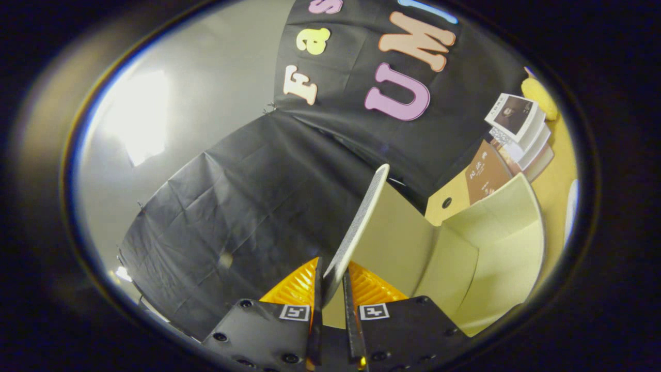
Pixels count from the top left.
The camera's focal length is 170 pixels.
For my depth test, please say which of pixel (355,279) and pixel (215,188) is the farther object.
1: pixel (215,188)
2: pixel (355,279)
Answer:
1
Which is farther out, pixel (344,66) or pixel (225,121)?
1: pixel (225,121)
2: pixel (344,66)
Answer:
1
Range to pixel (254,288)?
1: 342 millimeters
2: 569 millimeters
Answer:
2
